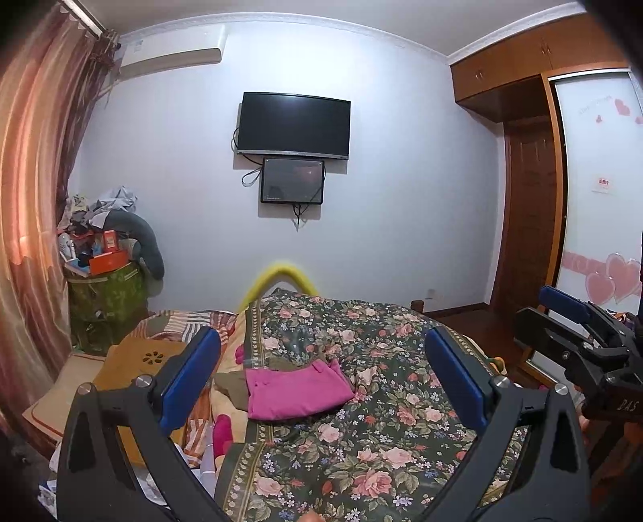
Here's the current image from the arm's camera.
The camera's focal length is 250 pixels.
How much distance separates the camera from the surface at (297, 226)? Use a full sentence.
The distance between the lens and the surface at (297, 226) is 165.5 centimeters.
Can you tell how far the floral bedspread seen at (402, 434) is from the camera? Use a full sentence.
The floral bedspread seen at (402, 434) appears at a camera distance of 37.9 centimeters.
What distance is the pink pants from the camera at? Use a full sentence.
The z-distance from the camera to the pink pants is 52.9 centimeters.
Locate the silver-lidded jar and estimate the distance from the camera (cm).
I don't see a silver-lidded jar.
